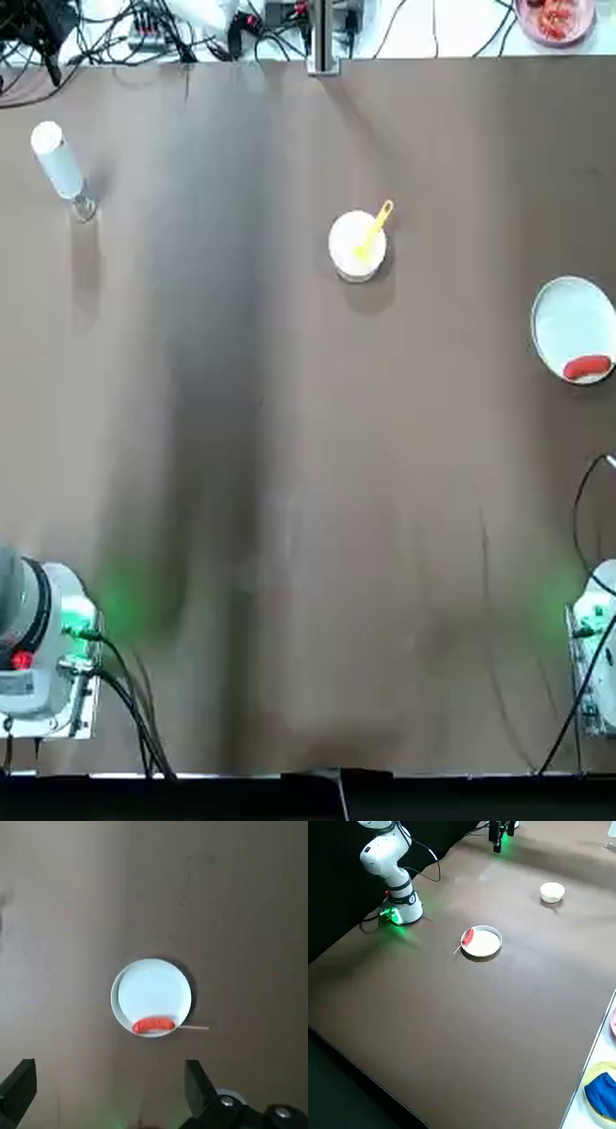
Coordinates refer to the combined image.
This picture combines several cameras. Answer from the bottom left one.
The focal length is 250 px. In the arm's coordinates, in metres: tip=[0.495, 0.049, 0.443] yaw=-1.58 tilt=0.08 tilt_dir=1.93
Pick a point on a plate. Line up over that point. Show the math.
Plate: pixel (152, 992)
Going straight down, the gripper lands at: (137, 969)
Error right in the picture ≈ 0.035 m
Error up in the picture ≈ -0.055 m
Picture right, in the arm's axes = (cos(yaw), sin(yaw)) = (cos(-1.58), sin(-1.58)) = (-0.009, -1.000)
Picture up, in the arm's axes = (-sin(yaw), cos(yaw)) = (1.000, -0.009)
Move = error right × picture right + error up × picture up = 0.035 × (-0.009, -1.000) + (-0.055) × (1.000, -0.009) = (-0.055, -0.035) m
New position = tip + move = (0.495, 0.049) + (-0.055, -0.035) = (0.440, 0.014) m
Distance to move = √((-0.055)² + (-0.035)²) = 0.065 m
Lined up before the move (within 0.02 m)? 0.065 ≥ 0.02, so no
